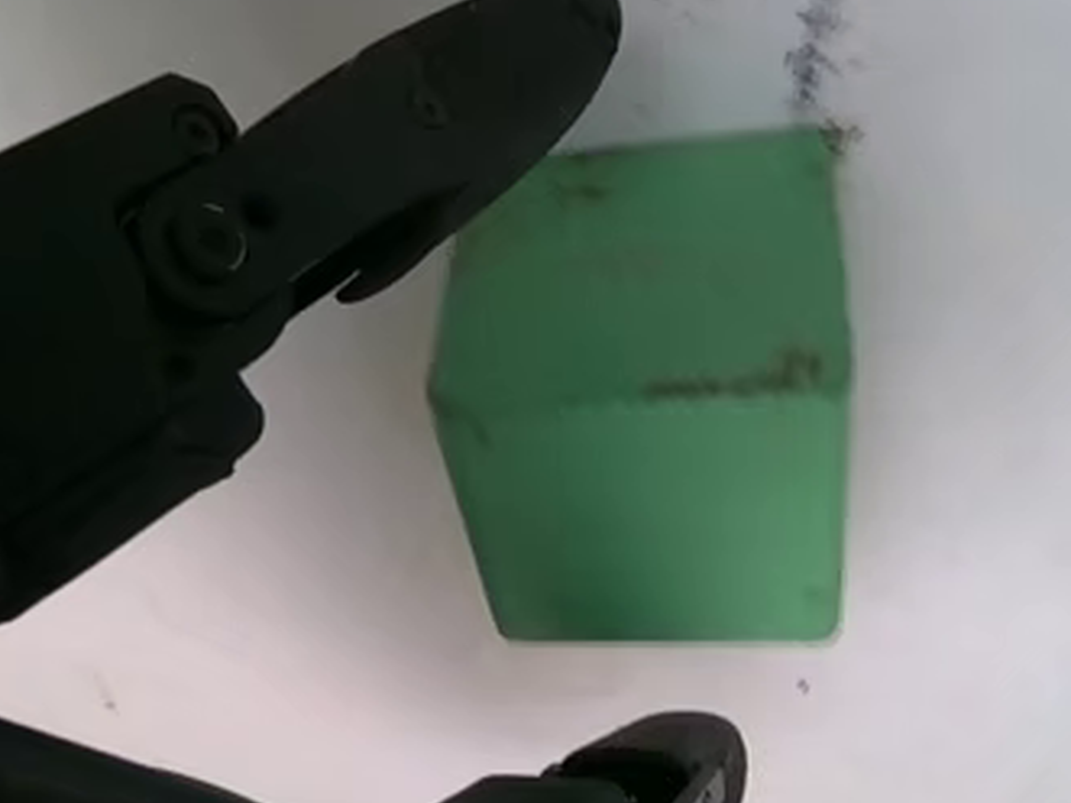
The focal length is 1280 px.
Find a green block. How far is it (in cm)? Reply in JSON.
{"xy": [645, 328], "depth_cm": 15.2}
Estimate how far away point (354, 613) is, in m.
0.280
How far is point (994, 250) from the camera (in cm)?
17.8
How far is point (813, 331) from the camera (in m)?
0.144
